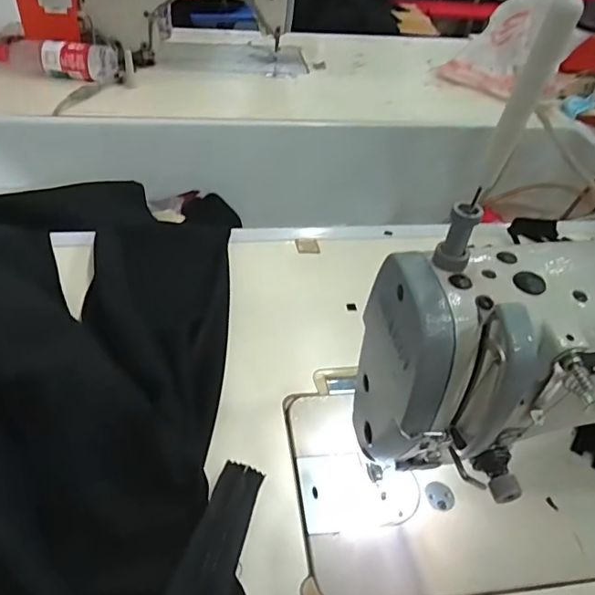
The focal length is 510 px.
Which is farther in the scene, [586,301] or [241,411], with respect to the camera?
[241,411]

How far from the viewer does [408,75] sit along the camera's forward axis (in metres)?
1.127

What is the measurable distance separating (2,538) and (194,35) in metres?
1.164

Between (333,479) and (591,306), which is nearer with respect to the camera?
(591,306)

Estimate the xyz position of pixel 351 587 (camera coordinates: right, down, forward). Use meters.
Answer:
(0.039, 0.208, 0.371)

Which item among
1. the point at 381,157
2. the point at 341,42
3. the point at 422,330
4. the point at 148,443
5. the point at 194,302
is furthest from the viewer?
the point at 341,42

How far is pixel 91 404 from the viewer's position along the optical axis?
1.249 ft

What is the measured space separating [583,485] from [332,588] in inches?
9.05

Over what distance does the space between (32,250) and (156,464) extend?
0.355 m

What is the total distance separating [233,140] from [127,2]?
361mm

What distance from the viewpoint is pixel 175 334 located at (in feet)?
1.576

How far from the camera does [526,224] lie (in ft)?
2.441

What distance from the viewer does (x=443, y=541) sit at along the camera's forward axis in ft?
1.320

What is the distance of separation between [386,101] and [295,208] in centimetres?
28.5

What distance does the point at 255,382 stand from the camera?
49.3 cm

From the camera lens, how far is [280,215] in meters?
1.017

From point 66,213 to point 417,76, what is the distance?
2.663ft

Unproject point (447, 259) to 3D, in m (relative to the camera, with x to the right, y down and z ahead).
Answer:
(0.079, -0.020, 0.272)

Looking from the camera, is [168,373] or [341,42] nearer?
[168,373]

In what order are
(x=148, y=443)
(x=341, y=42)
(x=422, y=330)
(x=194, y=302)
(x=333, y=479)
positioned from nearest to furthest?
(x=422, y=330), (x=148, y=443), (x=333, y=479), (x=194, y=302), (x=341, y=42)

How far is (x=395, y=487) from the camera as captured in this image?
42.1 centimetres

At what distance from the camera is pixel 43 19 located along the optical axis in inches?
36.60

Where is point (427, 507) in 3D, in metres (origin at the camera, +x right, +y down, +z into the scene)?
(0.104, 0.169, 0.414)
